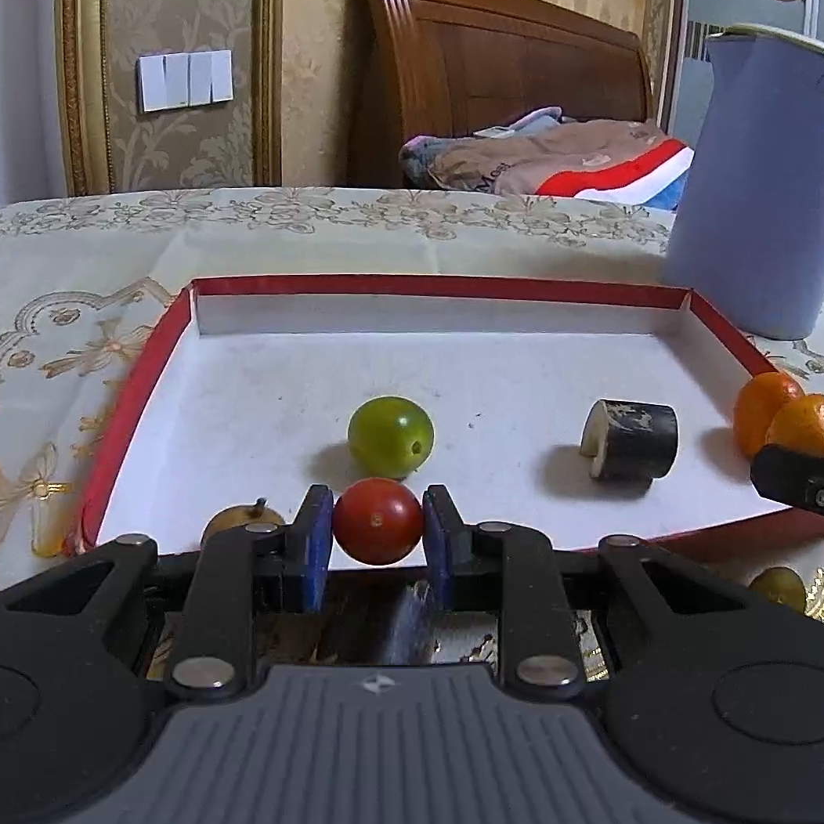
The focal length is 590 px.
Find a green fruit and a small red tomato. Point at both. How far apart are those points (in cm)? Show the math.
Green fruit: pixel (390, 435), depth ≈ 22.8 cm
Small red tomato: pixel (377, 519), depth ≈ 13.6 cm
Offset across the image ≈ 0.9 cm
Depth offset = 22.8 - 13.6 = 9.2 cm
Total distance = √(offset across the image² + depth offset²) = √(0.9² + 9.2²) = 9.2 cm
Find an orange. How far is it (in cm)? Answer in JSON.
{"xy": [818, 427], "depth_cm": 16.4}
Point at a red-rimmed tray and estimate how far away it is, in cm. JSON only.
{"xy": [436, 287], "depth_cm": 33.5}
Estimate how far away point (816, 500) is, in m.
0.14
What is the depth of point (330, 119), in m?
1.17
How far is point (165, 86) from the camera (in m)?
0.82
